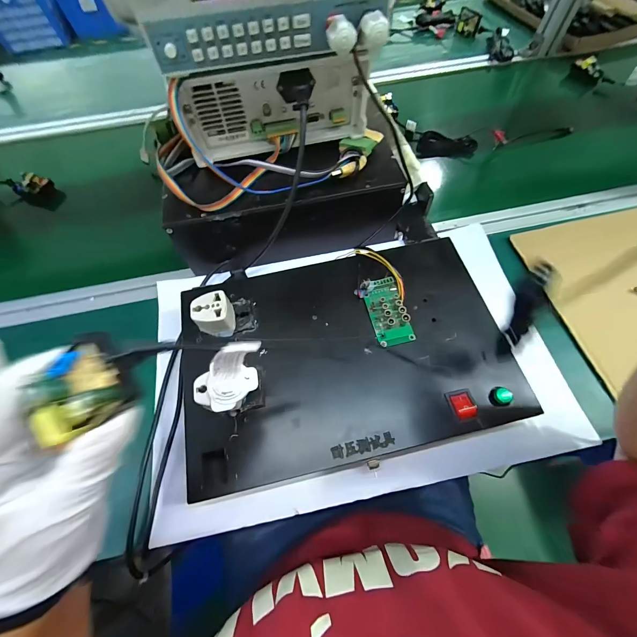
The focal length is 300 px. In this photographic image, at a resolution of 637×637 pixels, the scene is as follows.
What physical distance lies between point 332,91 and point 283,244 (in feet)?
0.641

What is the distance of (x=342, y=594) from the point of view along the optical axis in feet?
0.794

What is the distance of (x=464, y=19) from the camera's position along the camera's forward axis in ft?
2.384

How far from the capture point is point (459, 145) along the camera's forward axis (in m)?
0.558

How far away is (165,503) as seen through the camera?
0.318 metres

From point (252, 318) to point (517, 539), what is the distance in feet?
1.930

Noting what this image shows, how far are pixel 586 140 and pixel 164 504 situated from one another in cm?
97.5

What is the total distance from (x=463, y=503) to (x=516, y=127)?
0.909m

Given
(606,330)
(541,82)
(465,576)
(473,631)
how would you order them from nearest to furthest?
(473,631) → (465,576) → (606,330) → (541,82)

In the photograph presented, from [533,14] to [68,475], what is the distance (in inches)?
46.16

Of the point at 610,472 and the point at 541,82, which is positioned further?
the point at 541,82

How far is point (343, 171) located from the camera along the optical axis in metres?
0.352

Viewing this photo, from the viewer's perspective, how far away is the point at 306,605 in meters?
0.233

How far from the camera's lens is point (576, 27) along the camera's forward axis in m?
0.708

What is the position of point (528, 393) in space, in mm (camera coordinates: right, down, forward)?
(213, 76, 307)

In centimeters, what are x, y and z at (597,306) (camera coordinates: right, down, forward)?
(32.4, -1.4, 35.2)

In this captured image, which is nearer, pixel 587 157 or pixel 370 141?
pixel 370 141

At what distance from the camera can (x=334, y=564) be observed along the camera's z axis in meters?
0.273

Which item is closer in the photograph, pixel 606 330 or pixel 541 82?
pixel 606 330

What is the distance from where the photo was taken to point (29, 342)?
1.476ft

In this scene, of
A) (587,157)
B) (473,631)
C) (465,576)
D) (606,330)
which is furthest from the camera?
(587,157)

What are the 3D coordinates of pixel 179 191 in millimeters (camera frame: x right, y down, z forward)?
(-164, -150, 358)

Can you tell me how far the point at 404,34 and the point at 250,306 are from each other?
0.851 meters
